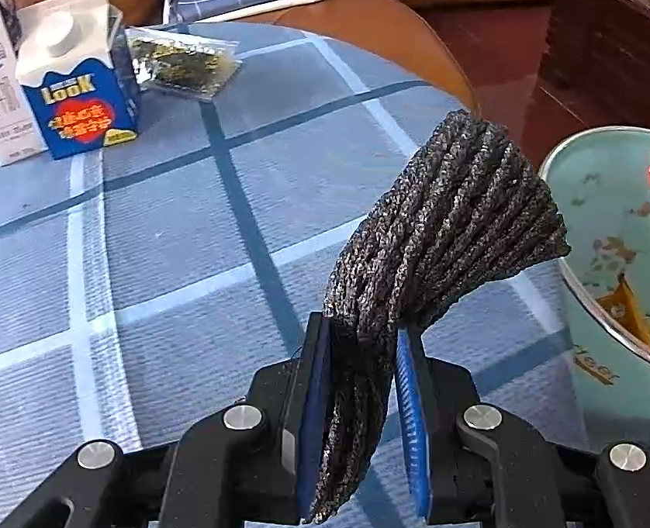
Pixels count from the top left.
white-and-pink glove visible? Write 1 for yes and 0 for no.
0
Give the pixel coordinates of the checked blue table. Answer not visible if you can't see it.
(49, 281)
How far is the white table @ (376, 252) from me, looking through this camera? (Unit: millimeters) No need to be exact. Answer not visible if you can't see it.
not visible
depth check: the spot at (341, 51) vs the folded dark grey knitted cloth @ (451, 219), which is farther
Answer not visible if you can't see it.
The spot at (341, 51)
